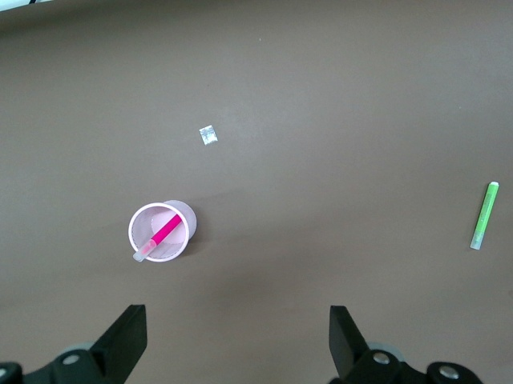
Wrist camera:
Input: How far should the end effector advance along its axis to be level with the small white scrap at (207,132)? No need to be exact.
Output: 15 in.
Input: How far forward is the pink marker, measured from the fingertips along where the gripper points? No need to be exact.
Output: 13 in.
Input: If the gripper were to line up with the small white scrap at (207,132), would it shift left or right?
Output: Left.
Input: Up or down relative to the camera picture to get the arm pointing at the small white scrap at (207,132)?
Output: Up.
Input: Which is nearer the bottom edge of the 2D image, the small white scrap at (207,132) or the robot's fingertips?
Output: The robot's fingertips.
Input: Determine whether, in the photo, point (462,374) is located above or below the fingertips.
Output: Below.
